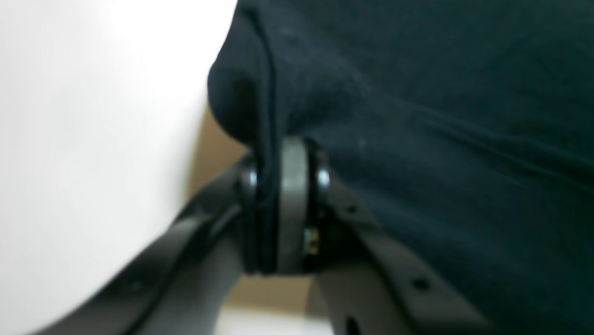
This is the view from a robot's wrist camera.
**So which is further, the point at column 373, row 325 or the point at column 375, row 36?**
the point at column 375, row 36

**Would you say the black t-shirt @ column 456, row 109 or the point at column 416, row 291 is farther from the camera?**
My answer is the black t-shirt @ column 456, row 109.

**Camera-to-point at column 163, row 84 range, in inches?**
Estimated at 8.4 inches.

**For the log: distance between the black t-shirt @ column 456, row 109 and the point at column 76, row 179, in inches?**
roughly 9.6 inches

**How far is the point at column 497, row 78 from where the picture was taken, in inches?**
About 8.3 inches from the camera.

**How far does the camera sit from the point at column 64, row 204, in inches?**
I'd say 7.8 inches.

